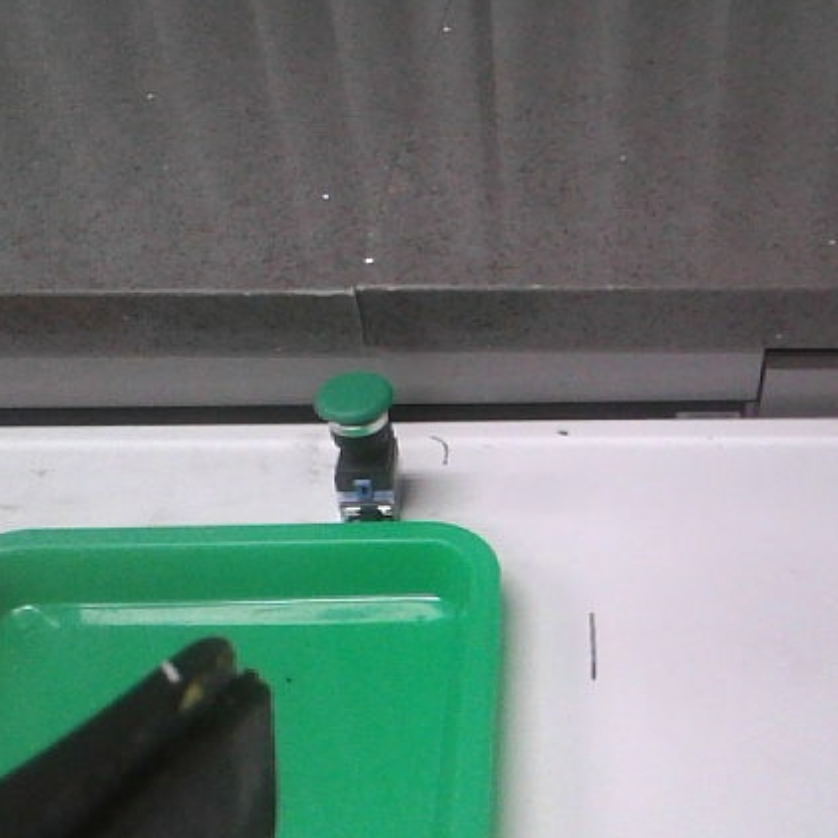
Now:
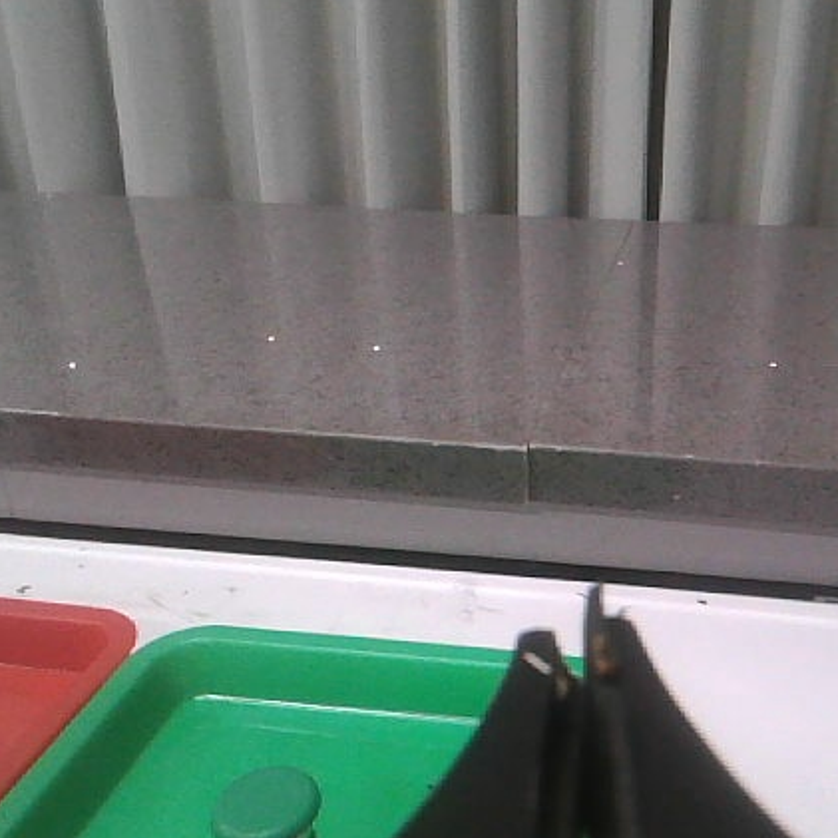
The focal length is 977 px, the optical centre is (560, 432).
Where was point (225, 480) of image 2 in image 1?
[6, 351]
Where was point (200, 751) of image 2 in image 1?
[26, 674]
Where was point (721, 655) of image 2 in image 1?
[584, 492]
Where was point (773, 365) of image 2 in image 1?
[622, 158]
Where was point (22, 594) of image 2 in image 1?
out of view
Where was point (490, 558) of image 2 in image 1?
hidden
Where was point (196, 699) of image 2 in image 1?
[15, 611]
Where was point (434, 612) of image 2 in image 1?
[276, 476]
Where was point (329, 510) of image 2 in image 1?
[138, 372]
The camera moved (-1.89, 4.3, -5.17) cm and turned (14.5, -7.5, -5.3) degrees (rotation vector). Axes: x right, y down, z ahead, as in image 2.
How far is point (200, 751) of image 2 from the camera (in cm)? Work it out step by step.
Same point in image 1: (26, 674)
Lens distortion: small
With the camera's turn undone = (26, 674) rotated by (-14.5, 7.5, 5.3) degrees = (111, 886)
Parallax in y = 886 - 751 = 135 px
Pixels from centre = 886 - 432 = 454 px
Depth = (focal length * move down - pixels from centre * move ahead) / parallax = (977 * 4.3 - 454 * (-5.17)) / 135 = (4201.1 - (-2347.18)) / 135 = 6548.28 / 135 = 48.5 cm
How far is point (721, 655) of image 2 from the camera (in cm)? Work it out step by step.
Same point in image 1: (584, 492)
Lens distortion: small
With the camera's turn undone = (584, 492) rotated by (-14.5, 7.5, 5.3) degrees = (700, 760)
Parallax in y = 760 - 655 = 105 px
Pixels from centre = 760 - 432 = 328 px
Depth = (focal length * move down - pixels from centre * move ahead) / parallax = (977 * 4.3 - 328 * (-5.17)) / 105 = (4201.1 - (-1695.76)) / 105 = 5896.86 / 105 = 56.2 cm
